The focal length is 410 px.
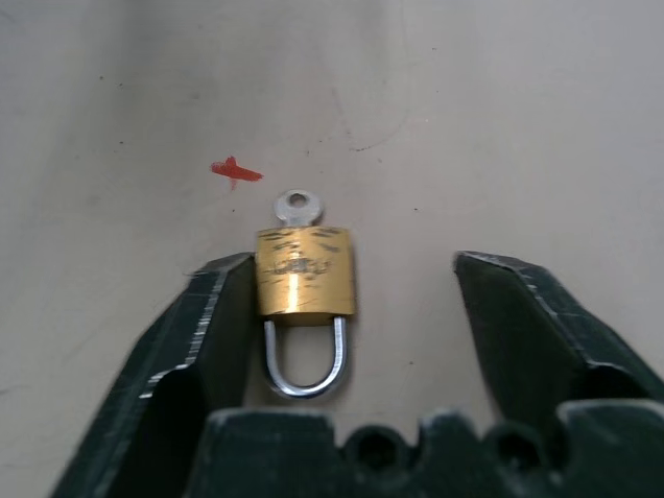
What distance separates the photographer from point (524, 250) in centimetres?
11.0

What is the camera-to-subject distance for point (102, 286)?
0.341 feet

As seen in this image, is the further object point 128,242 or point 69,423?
point 128,242

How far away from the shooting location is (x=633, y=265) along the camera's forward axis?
0.349 ft

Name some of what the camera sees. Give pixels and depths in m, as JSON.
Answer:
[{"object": "key", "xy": [298, 206], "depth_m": 0.118}, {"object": "brass padlock", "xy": [306, 273], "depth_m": 0.099}]

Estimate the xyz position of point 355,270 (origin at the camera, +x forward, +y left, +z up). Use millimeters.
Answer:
(107, -6, -6)

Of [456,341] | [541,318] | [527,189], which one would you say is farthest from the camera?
[527,189]

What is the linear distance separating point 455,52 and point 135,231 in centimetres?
12.2

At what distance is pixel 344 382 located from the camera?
0.093m

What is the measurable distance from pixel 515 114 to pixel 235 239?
0.097 meters

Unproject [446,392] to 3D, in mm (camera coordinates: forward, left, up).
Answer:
(92, -26, -32)

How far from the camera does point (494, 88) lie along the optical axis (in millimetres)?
138

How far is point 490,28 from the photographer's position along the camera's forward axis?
0.151 m

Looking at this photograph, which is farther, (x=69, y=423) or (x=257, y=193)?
(x=257, y=193)

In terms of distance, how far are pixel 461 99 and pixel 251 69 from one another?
7.3cm

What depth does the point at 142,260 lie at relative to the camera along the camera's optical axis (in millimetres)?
108

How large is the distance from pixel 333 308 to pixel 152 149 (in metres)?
0.078

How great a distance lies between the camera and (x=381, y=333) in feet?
0.324
